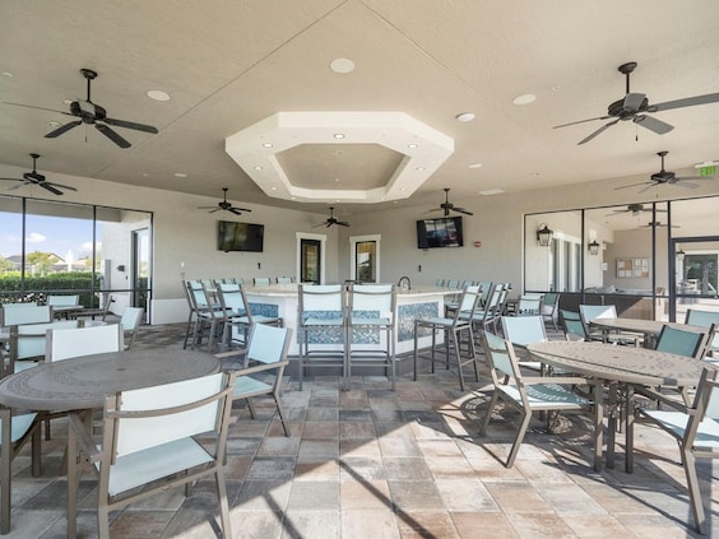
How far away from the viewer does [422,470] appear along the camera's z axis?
218 cm

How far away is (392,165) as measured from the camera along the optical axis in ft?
19.6

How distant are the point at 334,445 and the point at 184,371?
1196mm

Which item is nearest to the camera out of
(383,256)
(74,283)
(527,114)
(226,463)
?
(226,463)

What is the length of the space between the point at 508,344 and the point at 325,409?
5.45 feet

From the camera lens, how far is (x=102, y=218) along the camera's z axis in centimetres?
766

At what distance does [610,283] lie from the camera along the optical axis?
1161 centimetres

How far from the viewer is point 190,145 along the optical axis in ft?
16.3

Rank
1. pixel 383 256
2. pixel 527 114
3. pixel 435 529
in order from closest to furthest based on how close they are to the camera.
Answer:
1. pixel 435 529
2. pixel 527 114
3. pixel 383 256

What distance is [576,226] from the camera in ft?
26.4

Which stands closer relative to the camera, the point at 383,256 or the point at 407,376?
the point at 407,376

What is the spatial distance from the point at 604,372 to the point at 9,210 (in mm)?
9319

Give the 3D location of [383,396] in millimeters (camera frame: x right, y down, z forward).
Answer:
(222, 1251, 3470)

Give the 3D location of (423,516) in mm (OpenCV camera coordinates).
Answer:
(314, 1227, 1767)

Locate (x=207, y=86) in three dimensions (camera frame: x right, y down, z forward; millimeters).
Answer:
(-1485, -1780, 3329)

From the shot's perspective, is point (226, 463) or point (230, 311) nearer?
point (226, 463)

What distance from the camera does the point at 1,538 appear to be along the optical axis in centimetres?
150

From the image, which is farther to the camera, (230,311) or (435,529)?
(230,311)

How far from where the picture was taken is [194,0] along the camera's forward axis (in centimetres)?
228

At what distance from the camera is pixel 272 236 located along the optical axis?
992 cm

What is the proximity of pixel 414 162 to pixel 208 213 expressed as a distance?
5.61 metres

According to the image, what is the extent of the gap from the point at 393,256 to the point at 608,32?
7922 mm

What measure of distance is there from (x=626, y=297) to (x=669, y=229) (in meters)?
1.49
